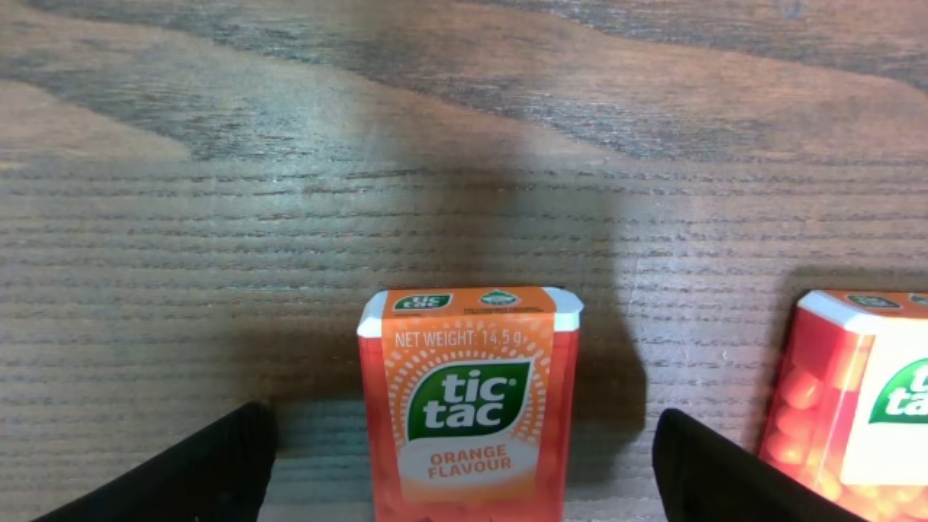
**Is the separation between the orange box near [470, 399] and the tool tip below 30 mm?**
yes

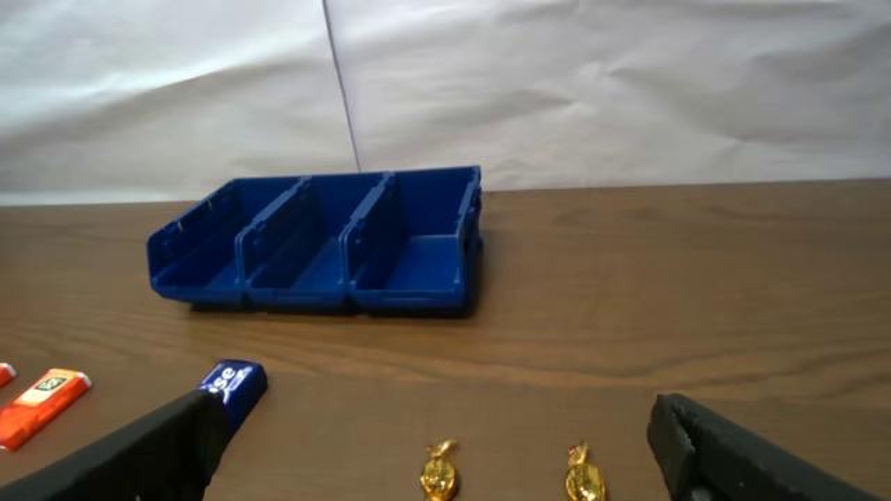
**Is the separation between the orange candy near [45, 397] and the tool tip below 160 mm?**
no

